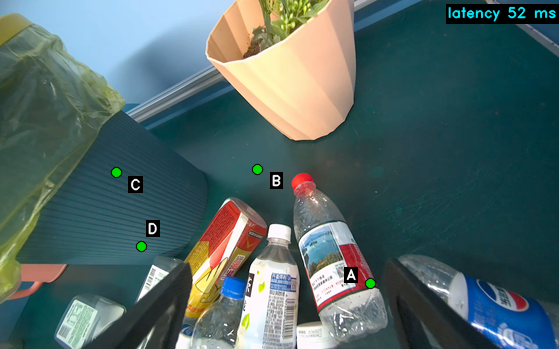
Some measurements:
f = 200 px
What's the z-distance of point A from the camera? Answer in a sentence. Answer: From where the picture was taken, point A is about 6.9 inches away.
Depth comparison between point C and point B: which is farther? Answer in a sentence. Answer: Ranking point C and point B by depth, the farther comes out as point B.
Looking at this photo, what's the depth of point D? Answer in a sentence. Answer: In camera coordinates, point D has a depth of 11.8 inches.
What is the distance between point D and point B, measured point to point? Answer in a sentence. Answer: The distance separating point D and point B is roughly 8.4 inches.
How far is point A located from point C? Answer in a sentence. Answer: The 3D distance between point A and point C comes to 12.2 inches.
